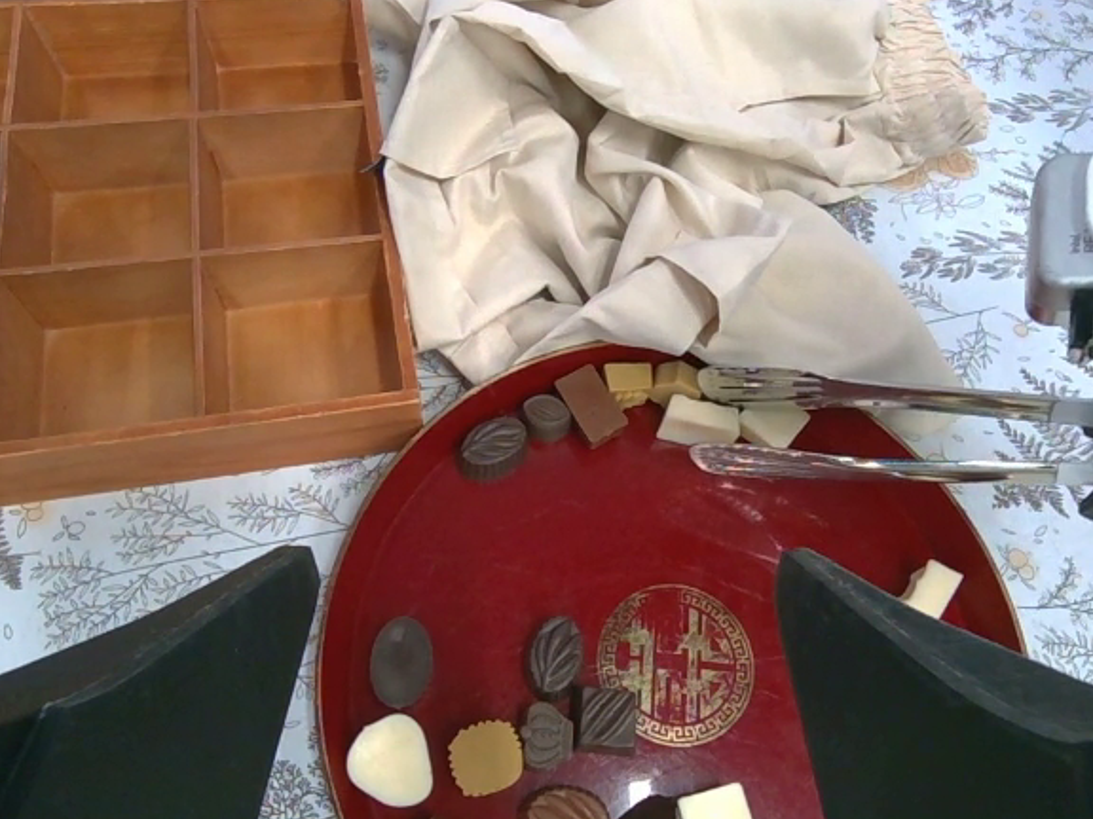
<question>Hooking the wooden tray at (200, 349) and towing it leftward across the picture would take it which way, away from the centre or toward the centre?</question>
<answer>away from the centre</answer>
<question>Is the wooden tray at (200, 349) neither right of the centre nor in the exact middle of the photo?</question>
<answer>yes</answer>
